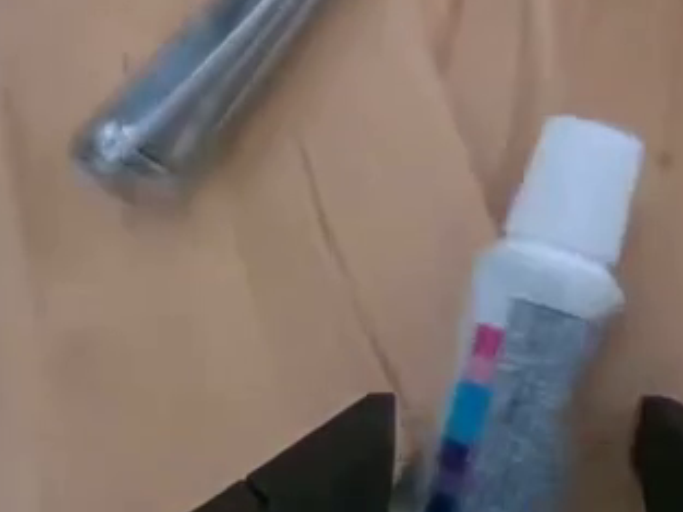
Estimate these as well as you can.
- range to the small white tube @ (x=511, y=375) (cm): 9.6
- Distance (the small white tube @ (x=511, y=375), the spot at pixel (x=389, y=266)) (cm): 3.9
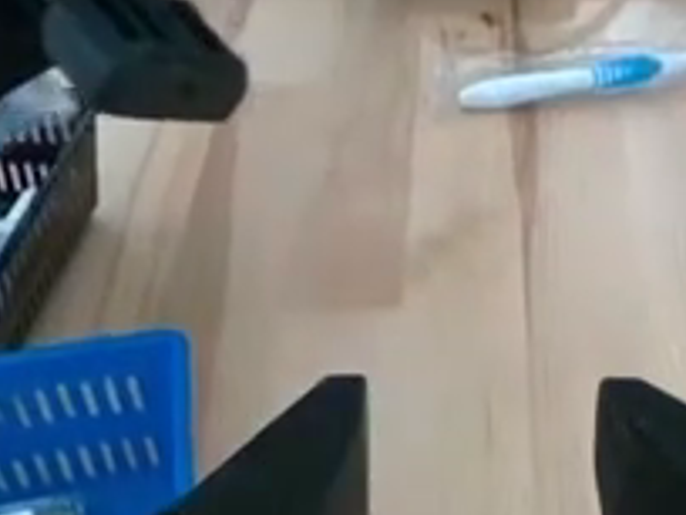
- range to the spot at pixel (x=415, y=301) (cm): 40.7
- Distance (the spot at pixel (x=38, y=405), the spot at pixel (x=489, y=247)) (cm): 18.1
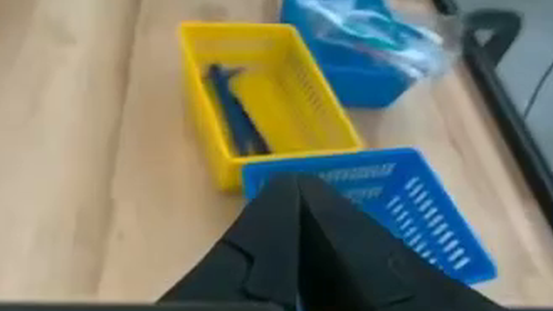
- range to the spot at pixel (x=372, y=118) (cm): 53.5
- Distance (the spot at pixel (x=372, y=118), the spot at pixel (x=278, y=130)) (cm): 10.9
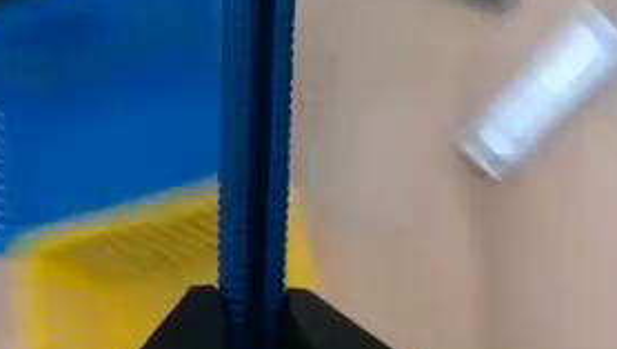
- range to the yellow bin @ (x=116, y=274) (cm): 31.2
- Distance (the spot at pixel (x=209, y=341), the yellow bin @ (x=116, y=274)) (cm): 24.0
